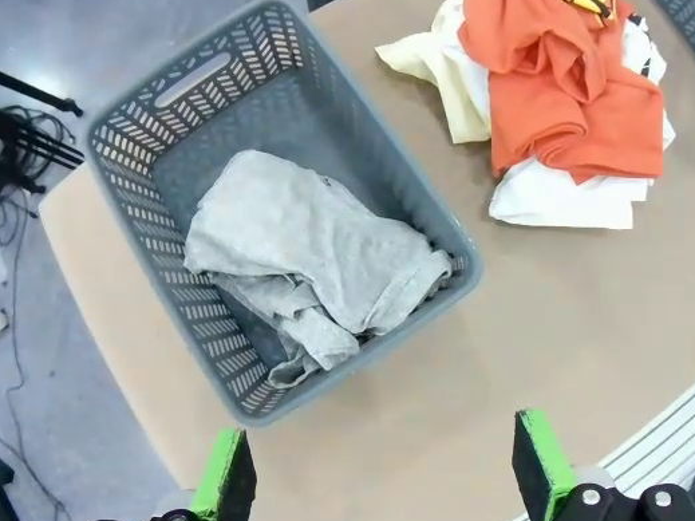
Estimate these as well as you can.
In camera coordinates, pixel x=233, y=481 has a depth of 11.4 cm.
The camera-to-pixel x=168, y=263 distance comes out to 40.0 cm.
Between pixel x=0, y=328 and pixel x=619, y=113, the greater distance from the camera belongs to pixel x=0, y=328.
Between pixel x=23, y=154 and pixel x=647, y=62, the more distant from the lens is pixel x=23, y=154.
